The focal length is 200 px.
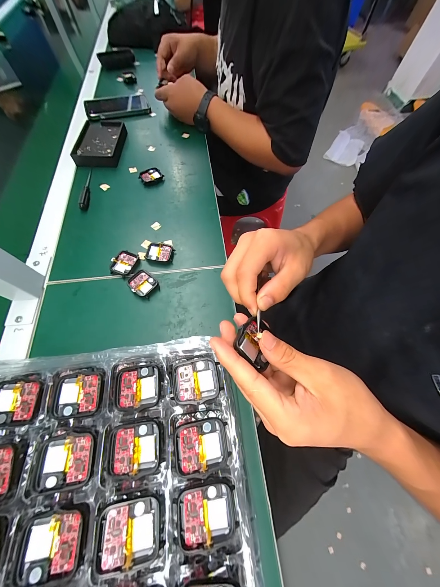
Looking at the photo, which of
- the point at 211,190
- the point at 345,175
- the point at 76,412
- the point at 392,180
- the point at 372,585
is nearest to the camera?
the point at 76,412

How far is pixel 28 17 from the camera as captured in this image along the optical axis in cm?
84.7

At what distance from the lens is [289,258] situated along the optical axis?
0.672ft

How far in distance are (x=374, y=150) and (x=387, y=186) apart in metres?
0.12

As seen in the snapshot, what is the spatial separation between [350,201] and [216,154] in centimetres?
37.3

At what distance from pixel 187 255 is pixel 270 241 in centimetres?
20.0

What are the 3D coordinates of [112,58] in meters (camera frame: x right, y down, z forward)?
(-0.343, -0.752, 0.647)

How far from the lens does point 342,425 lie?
145mm

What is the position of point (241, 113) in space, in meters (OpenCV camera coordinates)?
(0.051, -0.425, 0.476)

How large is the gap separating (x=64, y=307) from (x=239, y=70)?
57.9 centimetres

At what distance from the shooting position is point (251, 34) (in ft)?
1.26

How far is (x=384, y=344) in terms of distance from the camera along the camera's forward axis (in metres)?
0.24

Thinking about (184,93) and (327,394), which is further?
(184,93)

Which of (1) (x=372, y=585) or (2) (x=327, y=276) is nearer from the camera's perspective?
(2) (x=327, y=276)

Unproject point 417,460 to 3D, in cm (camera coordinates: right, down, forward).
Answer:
(15.7, 13.3, 16.1)

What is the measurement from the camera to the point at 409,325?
0.22m

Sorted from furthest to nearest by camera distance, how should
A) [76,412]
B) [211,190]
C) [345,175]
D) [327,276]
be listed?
[345,175] → [211,190] → [327,276] → [76,412]

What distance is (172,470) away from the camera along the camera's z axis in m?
0.16

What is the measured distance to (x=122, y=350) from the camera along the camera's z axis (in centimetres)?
23.6

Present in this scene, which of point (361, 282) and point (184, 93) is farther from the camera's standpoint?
point (184, 93)

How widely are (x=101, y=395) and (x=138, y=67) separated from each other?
1.02 m

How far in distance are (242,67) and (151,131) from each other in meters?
0.24

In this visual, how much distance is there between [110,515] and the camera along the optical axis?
0.15 metres
